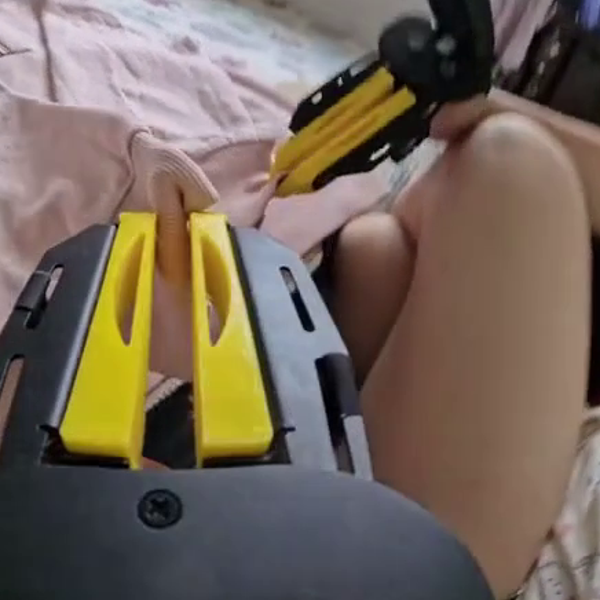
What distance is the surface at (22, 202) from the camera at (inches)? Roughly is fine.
Roughly 9 inches.

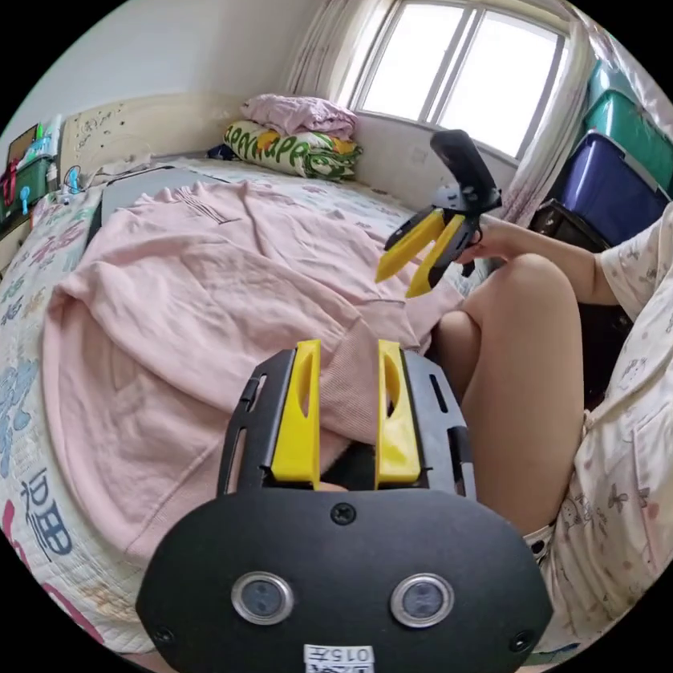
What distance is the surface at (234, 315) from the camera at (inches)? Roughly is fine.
Roughly 10 inches.

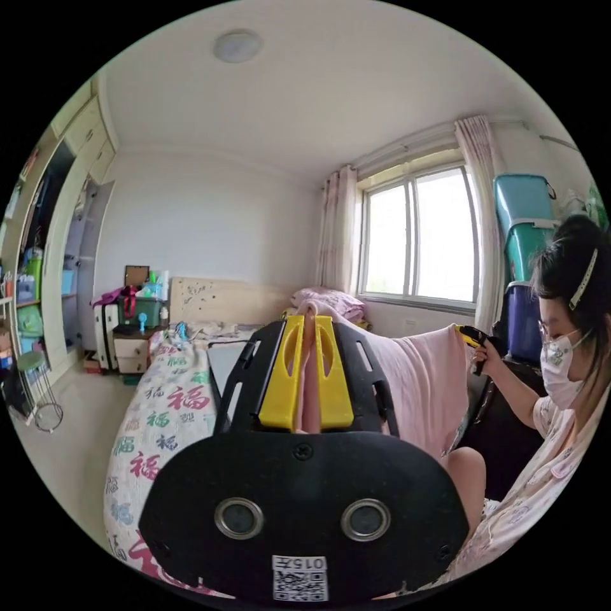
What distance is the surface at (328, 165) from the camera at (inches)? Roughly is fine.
Roughly 86 inches.

